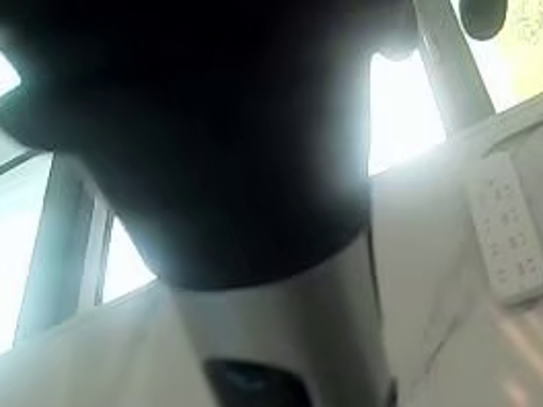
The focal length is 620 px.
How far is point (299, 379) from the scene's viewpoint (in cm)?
7.1

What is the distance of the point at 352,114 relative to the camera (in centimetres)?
6.4

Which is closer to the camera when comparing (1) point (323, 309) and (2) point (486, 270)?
(1) point (323, 309)

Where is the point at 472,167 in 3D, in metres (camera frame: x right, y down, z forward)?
(0.296, -0.054, 0.886)

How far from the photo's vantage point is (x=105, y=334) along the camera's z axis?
1049 millimetres

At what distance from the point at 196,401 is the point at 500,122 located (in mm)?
590

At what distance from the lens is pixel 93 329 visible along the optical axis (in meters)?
1.072

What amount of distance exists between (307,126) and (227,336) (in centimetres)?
2.7

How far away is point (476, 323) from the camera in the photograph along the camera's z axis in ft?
2.398

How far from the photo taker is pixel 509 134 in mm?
879

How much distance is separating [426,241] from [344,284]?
81.6 centimetres

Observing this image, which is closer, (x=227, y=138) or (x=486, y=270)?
(x=227, y=138)

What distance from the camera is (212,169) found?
6.3cm

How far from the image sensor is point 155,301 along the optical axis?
1044mm

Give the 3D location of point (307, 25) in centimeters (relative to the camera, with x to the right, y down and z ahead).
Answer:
(0.3, -1.7, 5.8)

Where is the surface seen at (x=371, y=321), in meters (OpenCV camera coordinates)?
(0.012, 0.014, 0.074)

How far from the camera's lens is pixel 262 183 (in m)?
0.064

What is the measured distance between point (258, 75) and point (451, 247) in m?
0.803

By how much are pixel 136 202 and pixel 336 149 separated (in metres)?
0.021
